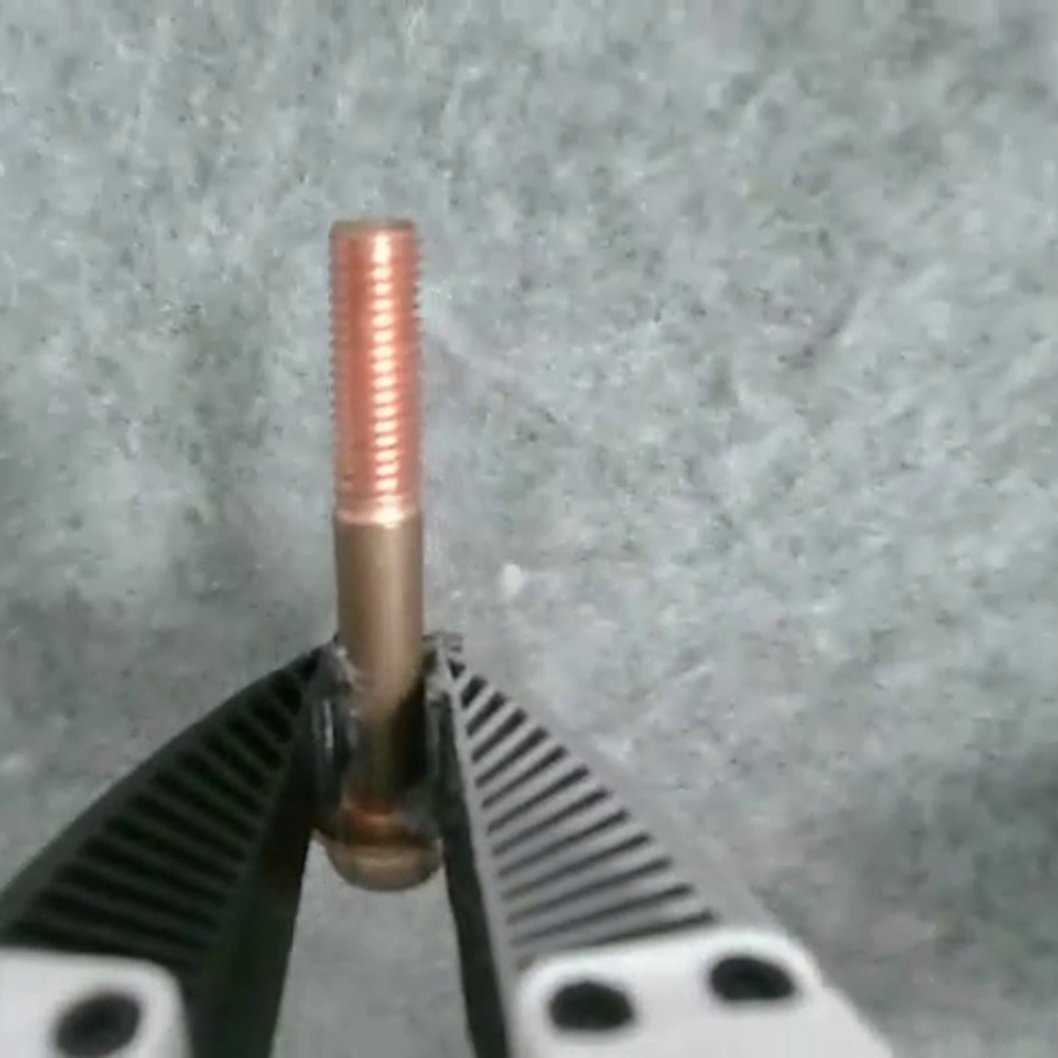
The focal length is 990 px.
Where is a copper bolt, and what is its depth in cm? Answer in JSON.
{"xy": [371, 252], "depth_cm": 10.2}
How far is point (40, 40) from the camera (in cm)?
15.4
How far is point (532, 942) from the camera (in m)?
0.08
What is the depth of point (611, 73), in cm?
13.8
